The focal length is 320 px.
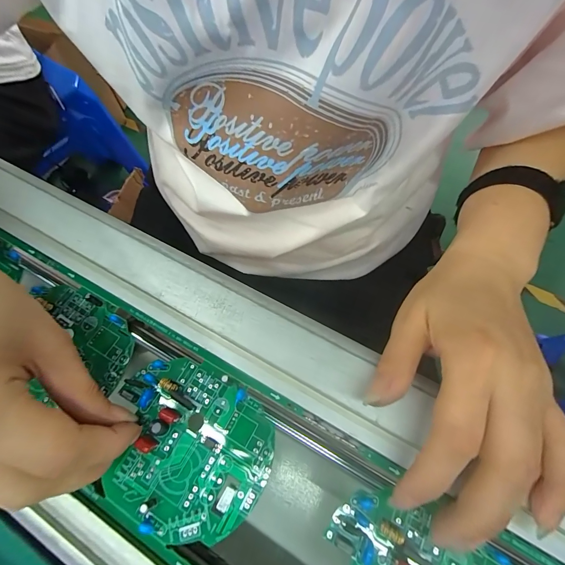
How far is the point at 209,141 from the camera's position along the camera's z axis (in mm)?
226

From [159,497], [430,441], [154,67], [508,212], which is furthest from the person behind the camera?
[508,212]

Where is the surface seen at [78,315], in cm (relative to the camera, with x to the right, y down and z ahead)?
(-13.8, 2.2, 21.3)

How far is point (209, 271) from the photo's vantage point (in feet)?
0.695

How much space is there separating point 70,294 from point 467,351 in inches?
9.74

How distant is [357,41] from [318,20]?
0.024 m

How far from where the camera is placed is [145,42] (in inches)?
7.01

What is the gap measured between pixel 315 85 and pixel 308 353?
147mm

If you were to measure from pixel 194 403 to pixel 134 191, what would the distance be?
83.2 centimetres

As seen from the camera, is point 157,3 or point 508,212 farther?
point 508,212

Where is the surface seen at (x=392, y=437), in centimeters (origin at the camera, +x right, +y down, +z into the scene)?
(5.9, 8.3, 16.9)

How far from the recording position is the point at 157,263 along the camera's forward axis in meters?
0.216

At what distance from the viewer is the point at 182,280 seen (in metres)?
0.210

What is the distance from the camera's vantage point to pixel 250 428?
180 millimetres

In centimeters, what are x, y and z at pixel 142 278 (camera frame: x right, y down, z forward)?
(-9.3, -0.3, 21.1)

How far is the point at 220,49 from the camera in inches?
6.86

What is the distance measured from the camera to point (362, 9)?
0.141m

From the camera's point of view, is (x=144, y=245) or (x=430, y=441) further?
(x=144, y=245)

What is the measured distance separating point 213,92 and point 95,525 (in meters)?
0.253

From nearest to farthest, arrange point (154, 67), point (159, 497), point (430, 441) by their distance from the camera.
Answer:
point (430, 441) → point (159, 497) → point (154, 67)

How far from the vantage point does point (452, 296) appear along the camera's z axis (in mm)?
177

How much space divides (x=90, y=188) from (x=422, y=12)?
1360 millimetres

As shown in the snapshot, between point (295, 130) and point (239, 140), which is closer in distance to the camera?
point (295, 130)
